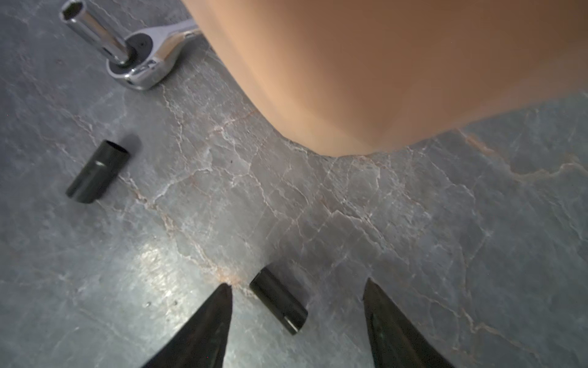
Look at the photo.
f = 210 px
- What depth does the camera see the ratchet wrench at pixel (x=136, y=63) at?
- 0.118 metres
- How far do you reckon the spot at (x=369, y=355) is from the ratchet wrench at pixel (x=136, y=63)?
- 0.208 metres
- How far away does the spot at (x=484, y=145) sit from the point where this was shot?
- 0.137 metres
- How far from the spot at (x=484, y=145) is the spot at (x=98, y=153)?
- 0.243 metres
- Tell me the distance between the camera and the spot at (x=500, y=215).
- 0.132 metres
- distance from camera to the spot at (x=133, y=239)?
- 0.124 metres
